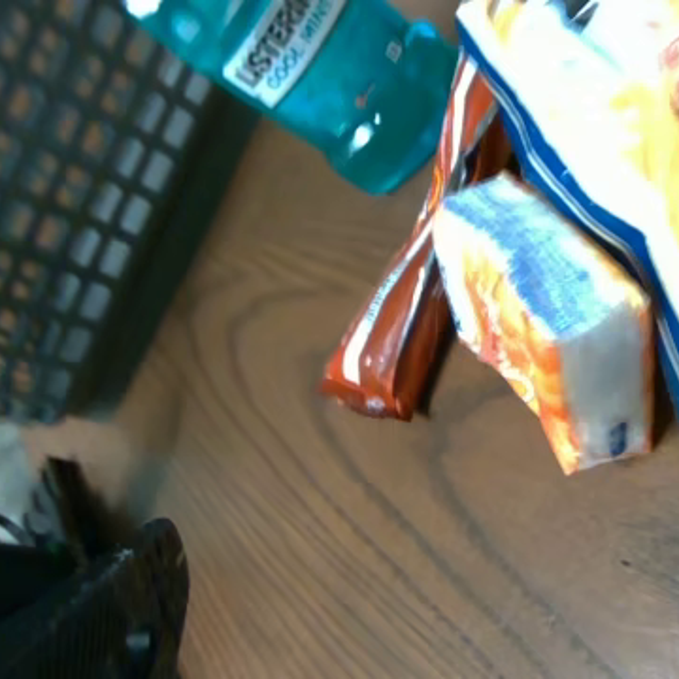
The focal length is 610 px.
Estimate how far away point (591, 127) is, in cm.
13.3
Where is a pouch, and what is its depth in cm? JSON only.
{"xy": [551, 342], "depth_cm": 12.5}
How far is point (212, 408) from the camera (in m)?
0.36
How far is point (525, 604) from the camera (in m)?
0.17
